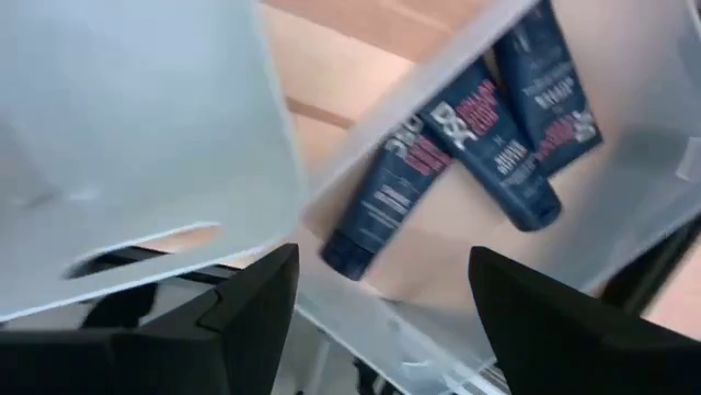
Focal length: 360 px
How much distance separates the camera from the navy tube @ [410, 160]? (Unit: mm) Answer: It's about 185 millimetres away.
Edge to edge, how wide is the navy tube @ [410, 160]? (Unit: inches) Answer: My estimate is 1.2 inches.
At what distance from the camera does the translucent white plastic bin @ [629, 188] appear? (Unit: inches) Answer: Roughly 7.6 inches.
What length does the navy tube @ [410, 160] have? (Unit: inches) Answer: I'd put the navy tube @ [410, 160] at 3.5 inches.
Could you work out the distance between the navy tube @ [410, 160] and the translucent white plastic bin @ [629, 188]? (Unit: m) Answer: Looks like 0.122 metres.
